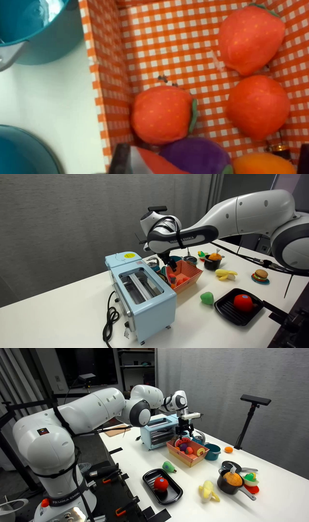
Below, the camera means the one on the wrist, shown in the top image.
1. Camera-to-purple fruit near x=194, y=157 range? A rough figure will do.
about 22 cm
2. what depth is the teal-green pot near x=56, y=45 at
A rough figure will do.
about 26 cm
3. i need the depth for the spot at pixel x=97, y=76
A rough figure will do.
about 19 cm
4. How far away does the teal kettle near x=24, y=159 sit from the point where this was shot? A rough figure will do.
about 24 cm
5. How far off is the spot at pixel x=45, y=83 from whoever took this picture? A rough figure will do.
about 29 cm
